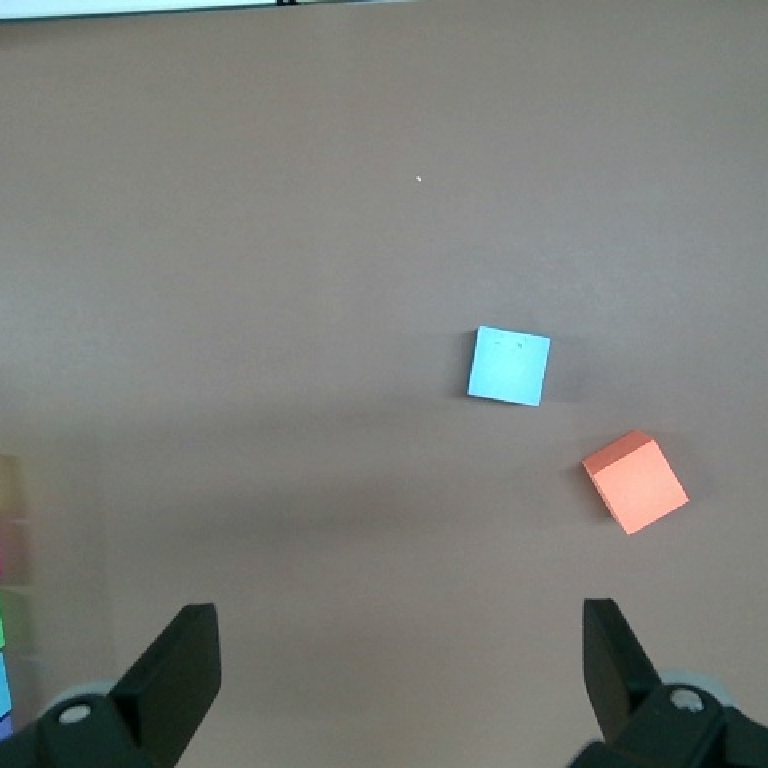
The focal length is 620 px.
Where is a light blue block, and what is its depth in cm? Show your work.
Position in the image: (508, 372)
Edge pixels: (474, 360), (545, 372)
Size in the image = √((545 − 474)² + (372 − 360)²) = 72 px
True size ≈ 6.1 cm
Depth = focal length × true size / size in the image = 620 × 6.1 / 72 = 52.5 cm
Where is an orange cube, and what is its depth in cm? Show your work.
Position in the image: (636, 480)
Edge pixels: (604, 499), (668, 462)
Size in the image = √((668 − 604)² + (499 − 462)²) = 74 px
True size ≈ 6.2 cm
Depth = focal length × true size / size in the image = 620 × 6.2 / 74 = 51.9 cm
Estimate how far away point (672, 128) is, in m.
0.562
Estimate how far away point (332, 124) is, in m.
0.570
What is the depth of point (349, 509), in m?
0.594
